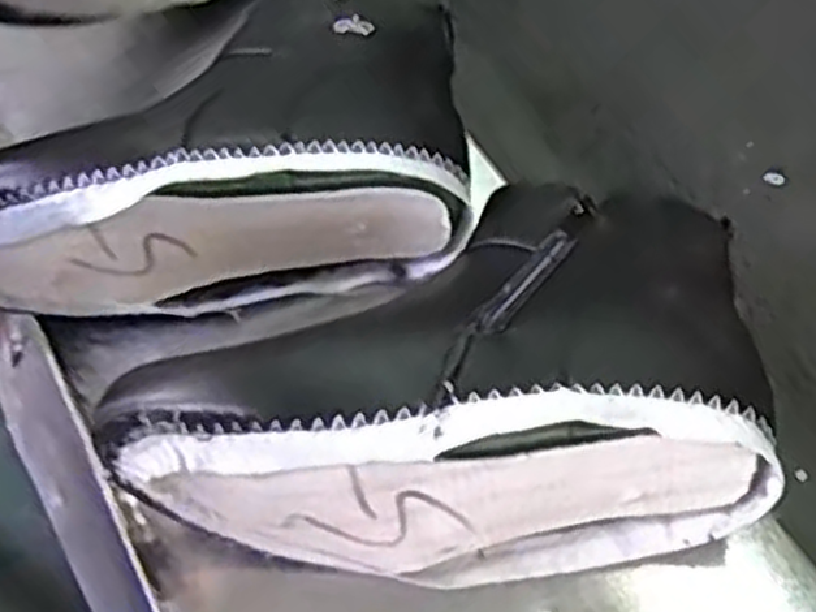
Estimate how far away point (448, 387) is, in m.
0.364
